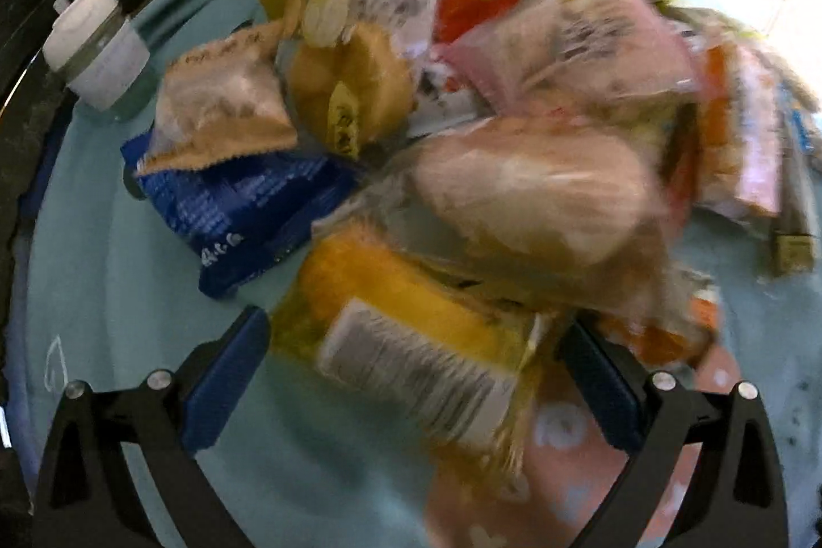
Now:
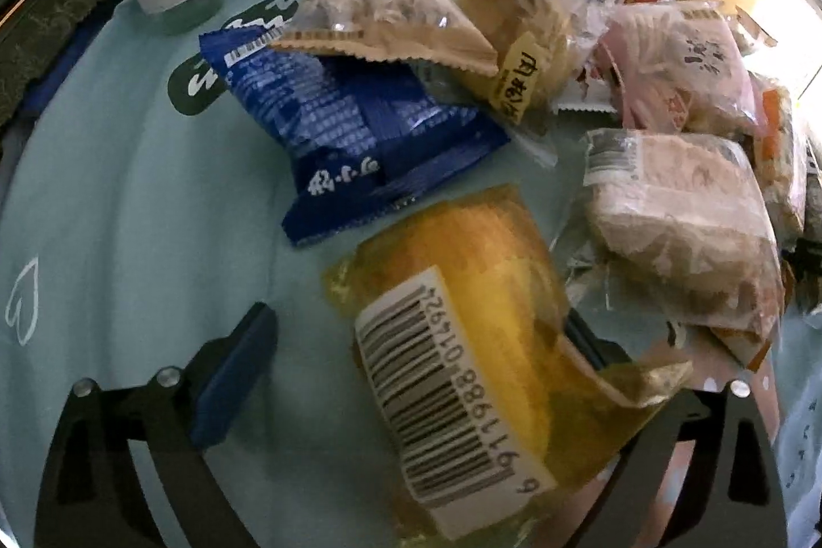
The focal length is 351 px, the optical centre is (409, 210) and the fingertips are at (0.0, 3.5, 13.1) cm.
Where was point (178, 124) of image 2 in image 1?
[134, 211]
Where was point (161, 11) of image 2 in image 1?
[108, 107]
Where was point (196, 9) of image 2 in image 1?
[139, 92]
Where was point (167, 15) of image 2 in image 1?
[115, 107]
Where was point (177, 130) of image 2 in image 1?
[134, 217]
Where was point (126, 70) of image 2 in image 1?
[96, 160]
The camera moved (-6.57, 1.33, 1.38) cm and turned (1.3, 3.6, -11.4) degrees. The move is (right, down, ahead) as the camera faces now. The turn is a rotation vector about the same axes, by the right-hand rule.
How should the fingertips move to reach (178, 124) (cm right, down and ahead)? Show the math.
Match in image 1: (134, 211)
Lens distortion: too large to triangulate
Depth by eye ~ 15.4 cm
Right of the camera ~ -12.3 cm
Down from the camera ~ -4.6 cm
Offset = (right, down, depth) - fingertips = (-12.3, -4.6, 15.4) - (0.0, 3.5, 13.1) = (-12.3, -8.1, 2.3) cm
If I closed now, would that point be between the fingertips? no
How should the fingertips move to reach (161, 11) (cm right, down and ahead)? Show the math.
Match in image 1: (108, 107)
Lens distortion: too large to triangulate
Depth by eye ~ 18.1 cm
Right of the camera ~ -18.6 cm
Down from the camera ~ -14.9 cm
Offset = (right, down, depth) - fingertips = (-18.6, -14.9, 18.1) - (0.0, 3.5, 13.1) = (-18.6, -18.4, 5.0) cm
If I closed now, would that point be between the fingertips? no
